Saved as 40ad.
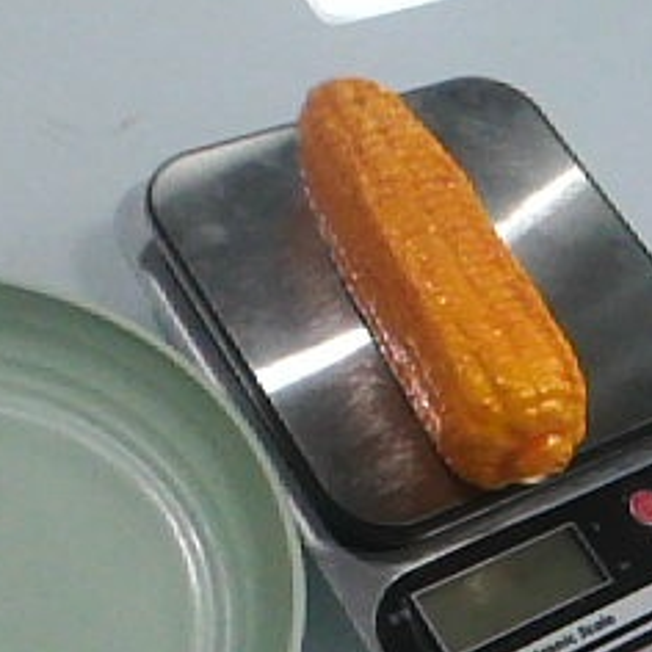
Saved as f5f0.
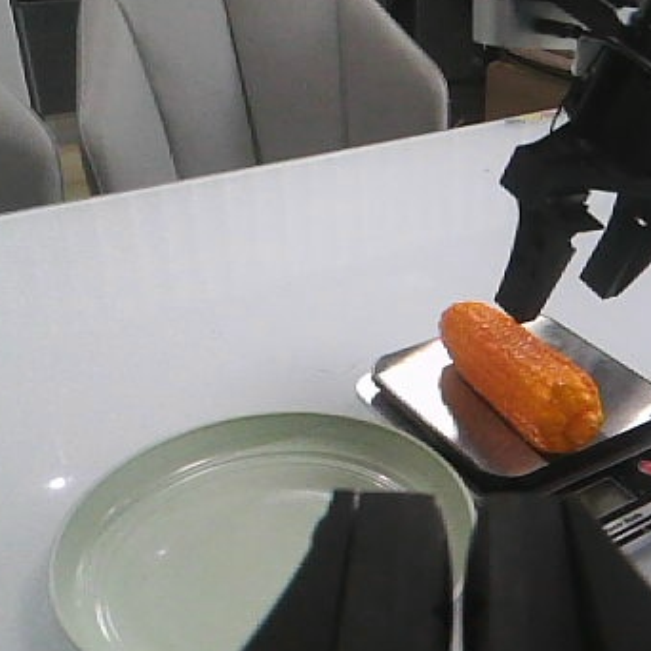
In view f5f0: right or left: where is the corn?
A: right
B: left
A
